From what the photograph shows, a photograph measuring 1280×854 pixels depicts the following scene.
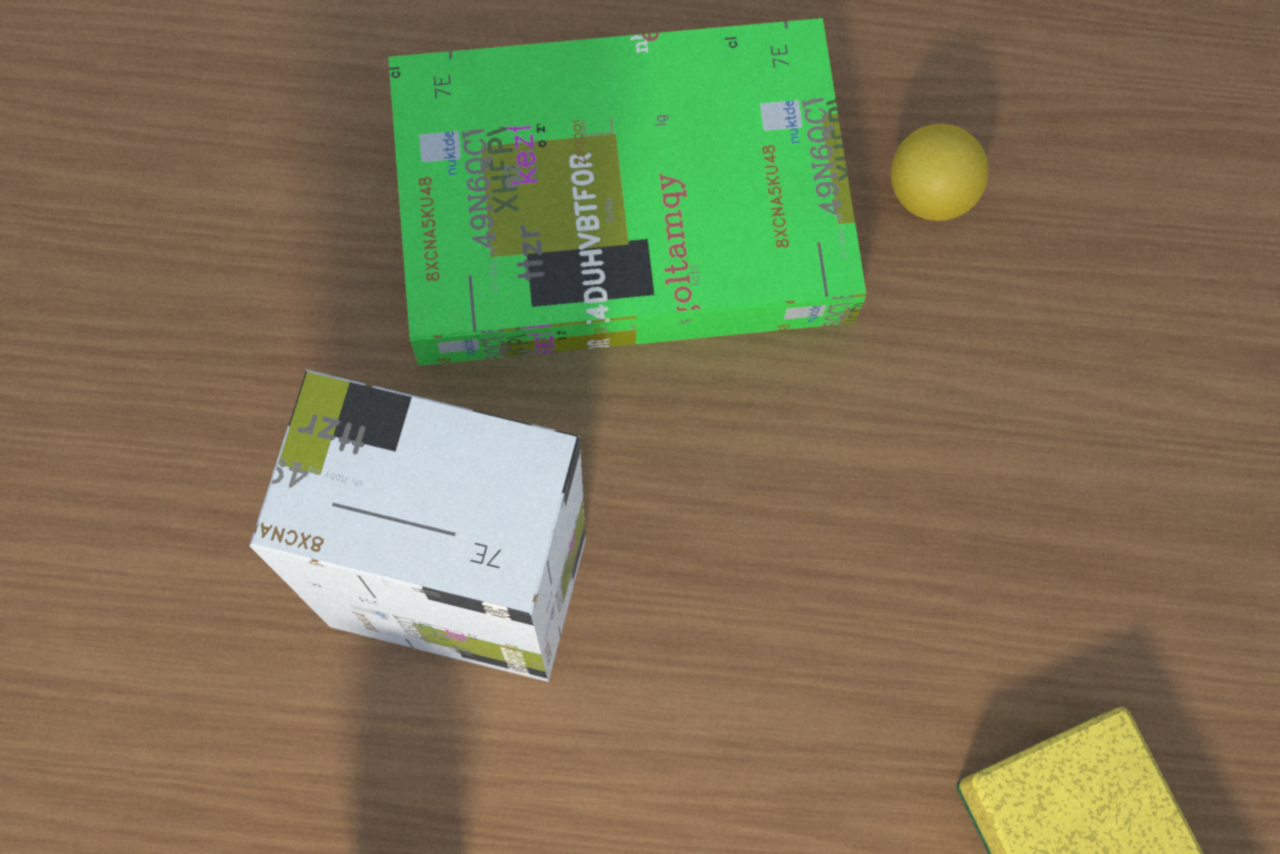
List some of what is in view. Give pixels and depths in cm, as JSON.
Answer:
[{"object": "ball", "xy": [939, 172], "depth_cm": 71.4}]

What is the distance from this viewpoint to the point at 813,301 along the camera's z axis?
27.71 inches

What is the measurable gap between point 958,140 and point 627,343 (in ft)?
0.555

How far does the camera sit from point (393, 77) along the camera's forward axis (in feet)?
2.390

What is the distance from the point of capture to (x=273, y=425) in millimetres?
718

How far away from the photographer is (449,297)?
70.0 cm

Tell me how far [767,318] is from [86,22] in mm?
349

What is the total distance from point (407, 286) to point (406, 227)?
27mm

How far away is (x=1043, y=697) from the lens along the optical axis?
69.2 cm

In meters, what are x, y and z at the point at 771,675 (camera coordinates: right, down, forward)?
(0.055, 0.104, 0.692)

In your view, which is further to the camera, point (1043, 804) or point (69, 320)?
point (69, 320)

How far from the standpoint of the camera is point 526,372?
727 millimetres

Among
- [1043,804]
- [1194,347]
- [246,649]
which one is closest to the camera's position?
[1043,804]

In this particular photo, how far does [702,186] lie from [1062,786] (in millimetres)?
291

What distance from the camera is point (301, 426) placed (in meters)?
0.547

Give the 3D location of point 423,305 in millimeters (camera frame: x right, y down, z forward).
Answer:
(-92, -52, 699)

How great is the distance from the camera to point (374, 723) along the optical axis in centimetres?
68.4

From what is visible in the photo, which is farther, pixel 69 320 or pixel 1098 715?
pixel 69 320
